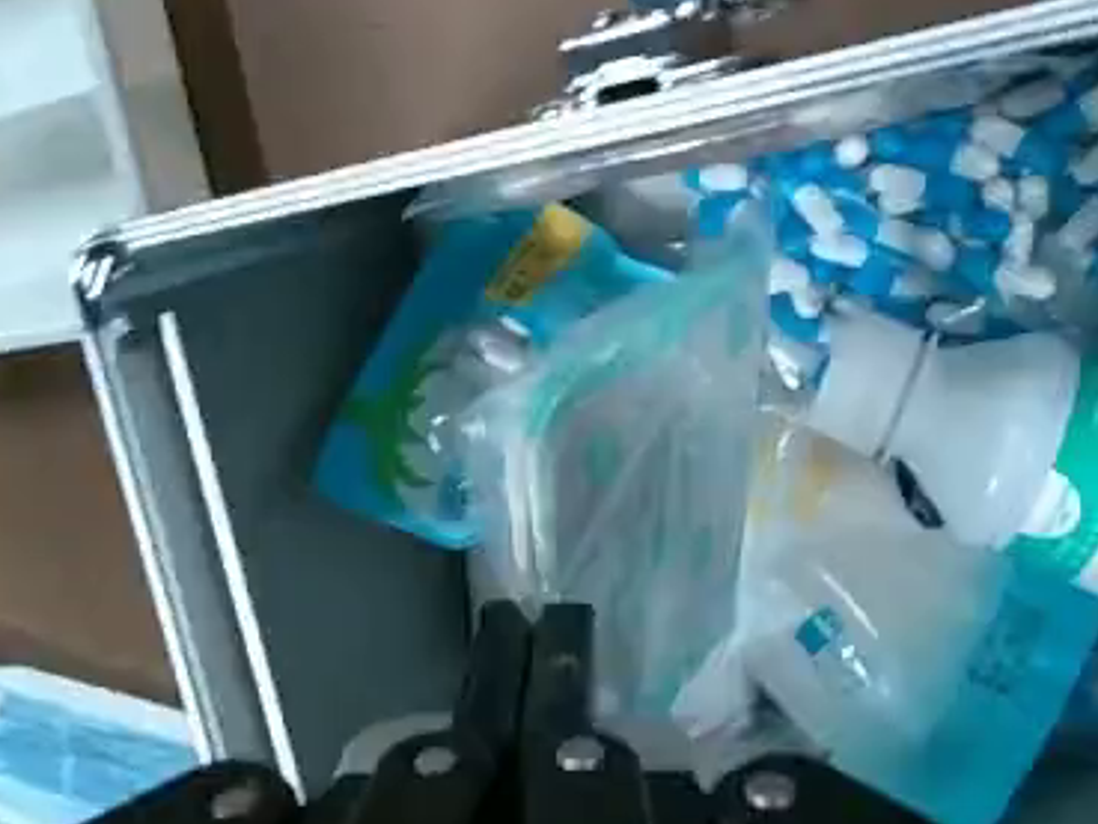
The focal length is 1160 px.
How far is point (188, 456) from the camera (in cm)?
23.4
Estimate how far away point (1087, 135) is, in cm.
23.2
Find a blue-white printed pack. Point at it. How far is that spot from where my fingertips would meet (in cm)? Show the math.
Where the fingertips would meet: pixel (544, 655), depth ≈ 15.6 cm
Blue-white printed pack: pixel (507, 278), depth ≈ 28.3 cm
Ahead = object depth - fingertip depth = 28.3 - 15.6 = 12.7 cm
Right of the fingertips ≈ -1.6 cm
Down from the fingertips ≈ -4.8 cm
Straight-line distance = √(ahead² + right² + down²) = √(12.7² + (-1.6)² + (-4.8)²) = 13.7 cm
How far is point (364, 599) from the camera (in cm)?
27.0
